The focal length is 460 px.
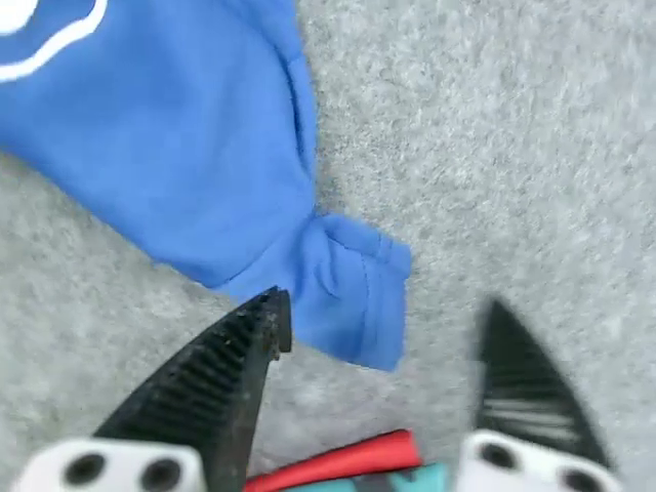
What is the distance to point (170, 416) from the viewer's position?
0.085 m

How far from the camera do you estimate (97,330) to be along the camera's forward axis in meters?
0.206

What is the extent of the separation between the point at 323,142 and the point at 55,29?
4.05 inches

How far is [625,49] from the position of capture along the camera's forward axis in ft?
0.699

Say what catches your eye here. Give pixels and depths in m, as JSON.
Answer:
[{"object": "blue sleeve", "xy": [353, 298], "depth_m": 0.204}, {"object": "blue shirt", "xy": [154, 134], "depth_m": 0.164}]

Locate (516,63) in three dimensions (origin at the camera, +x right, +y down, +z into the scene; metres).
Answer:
(0.085, -0.077, 0.205)

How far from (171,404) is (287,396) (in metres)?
0.157

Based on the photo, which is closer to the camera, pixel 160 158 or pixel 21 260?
pixel 160 158

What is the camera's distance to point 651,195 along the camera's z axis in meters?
0.243

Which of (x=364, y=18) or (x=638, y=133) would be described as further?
(x=638, y=133)

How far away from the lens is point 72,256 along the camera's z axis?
194 millimetres

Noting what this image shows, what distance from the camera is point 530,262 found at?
9.55 inches

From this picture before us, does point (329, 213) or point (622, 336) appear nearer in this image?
point (329, 213)

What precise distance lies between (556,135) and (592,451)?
0.178 m

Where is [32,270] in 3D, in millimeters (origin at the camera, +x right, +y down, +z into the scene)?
(-120, 13, 193)

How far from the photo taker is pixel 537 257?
0.242 metres

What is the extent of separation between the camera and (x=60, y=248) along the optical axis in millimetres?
193

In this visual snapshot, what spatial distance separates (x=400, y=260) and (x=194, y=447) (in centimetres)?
14.7
